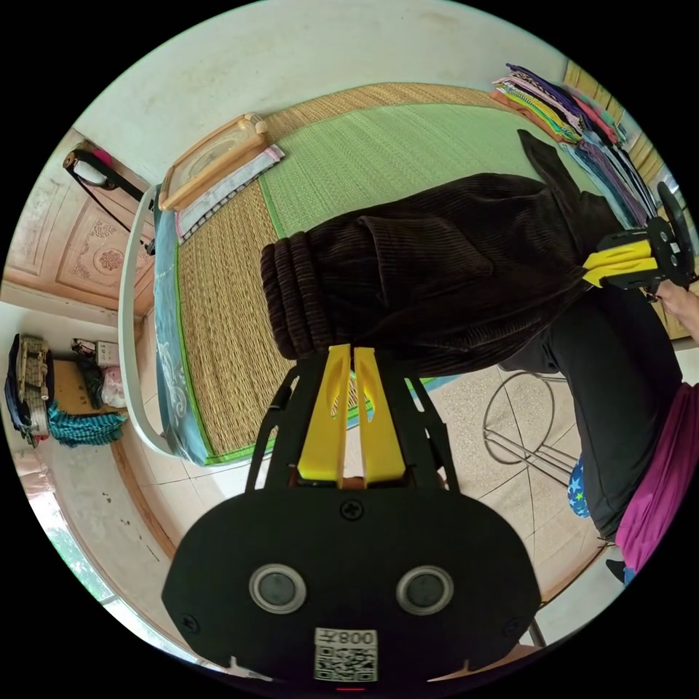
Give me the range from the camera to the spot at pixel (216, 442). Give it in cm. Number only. 53.1
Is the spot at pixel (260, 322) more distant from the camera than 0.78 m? no
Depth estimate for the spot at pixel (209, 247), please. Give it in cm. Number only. 63.2
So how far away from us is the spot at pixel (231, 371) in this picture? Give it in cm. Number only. 56.4
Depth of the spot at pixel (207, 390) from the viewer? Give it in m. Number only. 0.566
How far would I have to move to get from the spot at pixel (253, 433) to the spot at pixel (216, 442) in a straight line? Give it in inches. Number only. 5.9
